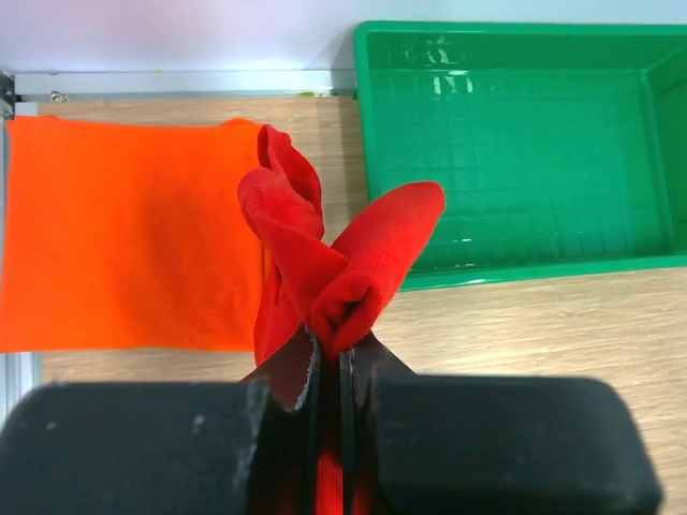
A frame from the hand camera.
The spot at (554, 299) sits 17.4 in from the camera.
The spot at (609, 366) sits 17.4 in from the camera.
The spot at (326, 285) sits 4.4 in from the camera.
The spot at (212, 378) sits 15.2 in from the camera.
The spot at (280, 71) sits 17.2 in from the camera.
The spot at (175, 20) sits 13.9 in from the camera.
